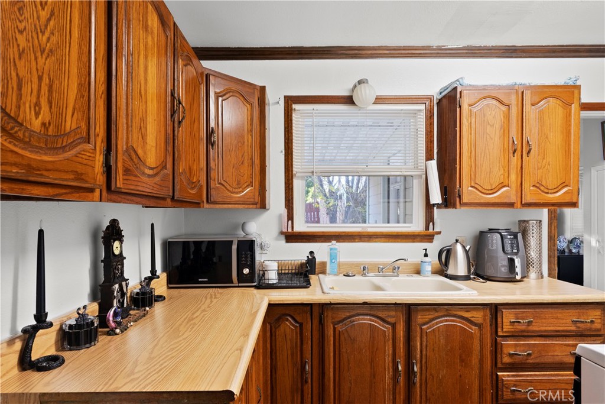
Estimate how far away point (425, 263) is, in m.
2.178
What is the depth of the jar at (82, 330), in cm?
110.5
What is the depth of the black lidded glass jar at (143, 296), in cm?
155.2
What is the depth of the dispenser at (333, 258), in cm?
234.0
